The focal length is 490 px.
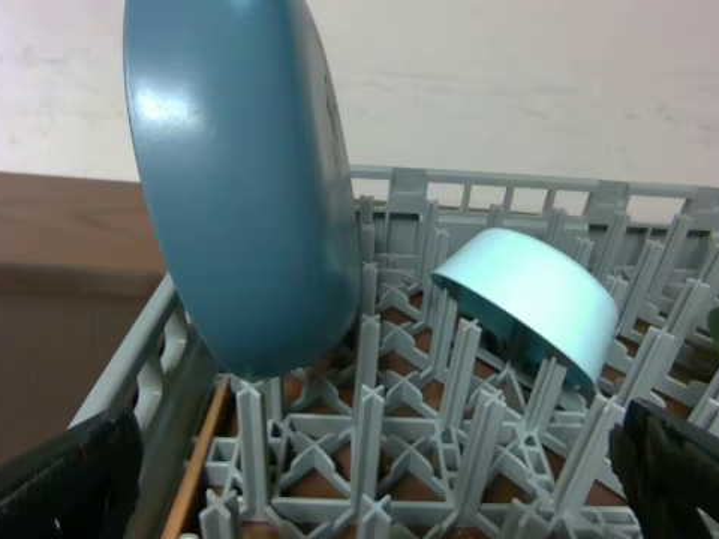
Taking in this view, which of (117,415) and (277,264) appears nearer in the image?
(117,415)

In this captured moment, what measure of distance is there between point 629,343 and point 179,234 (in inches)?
14.59

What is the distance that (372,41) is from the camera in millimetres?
513

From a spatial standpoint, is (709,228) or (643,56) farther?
(643,56)

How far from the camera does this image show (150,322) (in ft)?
0.752

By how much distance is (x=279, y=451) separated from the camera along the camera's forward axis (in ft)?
0.897

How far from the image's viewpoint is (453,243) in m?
0.452

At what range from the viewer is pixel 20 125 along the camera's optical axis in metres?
0.579

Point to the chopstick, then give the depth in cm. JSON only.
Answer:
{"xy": [202, 451], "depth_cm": 26.6}

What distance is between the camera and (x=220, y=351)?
180 mm

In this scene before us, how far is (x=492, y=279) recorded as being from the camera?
10.43 inches

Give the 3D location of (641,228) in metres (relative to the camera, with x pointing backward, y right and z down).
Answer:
(-0.455, 0.270, -0.039)

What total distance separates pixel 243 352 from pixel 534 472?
0.602 feet

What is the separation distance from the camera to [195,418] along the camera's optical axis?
11.07 inches

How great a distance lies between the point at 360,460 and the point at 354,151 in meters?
0.415

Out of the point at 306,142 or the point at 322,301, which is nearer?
the point at 306,142

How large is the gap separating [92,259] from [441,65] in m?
0.404

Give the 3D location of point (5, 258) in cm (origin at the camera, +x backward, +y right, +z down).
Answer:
(-44.7, -32.3, -1.0)
